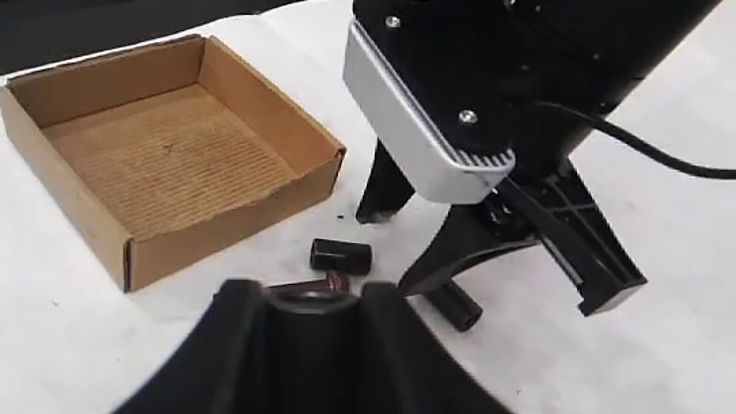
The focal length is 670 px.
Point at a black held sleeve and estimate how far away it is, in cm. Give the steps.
Location: (304, 395)
Opposite edges: (264, 393), (358, 397)
Size in pixels = √((358 - 264)² + (397 - 393)²) = 94 px
True size ≈ 1.5 cm
Distance = focal length · true size / size in pixels = 670 · 1.5 / 94 = 10.7 cm
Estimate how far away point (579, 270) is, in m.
0.24
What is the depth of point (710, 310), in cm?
41.7
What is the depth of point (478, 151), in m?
0.21
